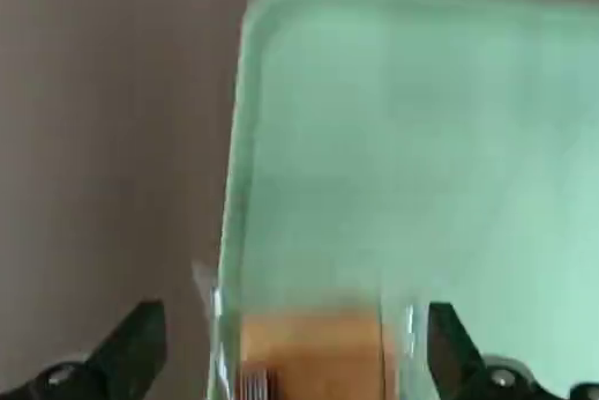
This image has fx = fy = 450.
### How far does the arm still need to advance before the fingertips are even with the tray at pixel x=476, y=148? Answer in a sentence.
Ignoring sideways offset, the tray at pixel x=476, y=148 is ahead of the fingertips along the approach axis by 8.8 cm.

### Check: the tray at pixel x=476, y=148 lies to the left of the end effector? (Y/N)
N

